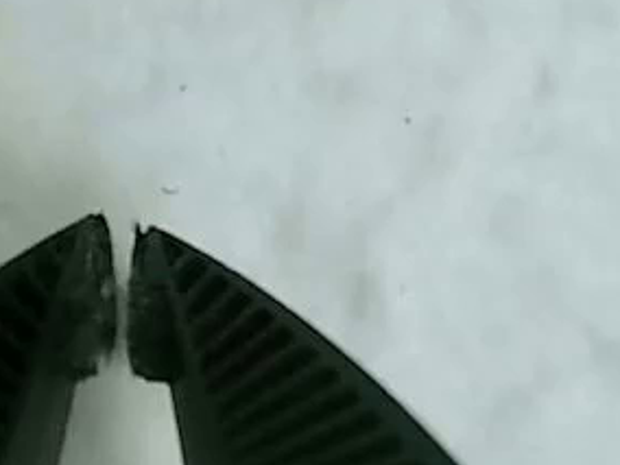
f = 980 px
Operator: Depth estimate for the spot at pixel (5, 398), please. In mm, please. No need to be exact.
Robot: 101
Operator: Figure out whether the spot at pixel (573, 132) or the spot at pixel (236, 409) is nearer the camera.
Robot: spot at pixel (236, 409)
Operator: camera to the spot at pixel (529, 319) distance pls
In mm, please. No need to be exact.
Robot: 167
Operator: which one closer to camera, the spot at pixel (607, 136) or the spot at pixel (269, 370)?
Robot: spot at pixel (269, 370)
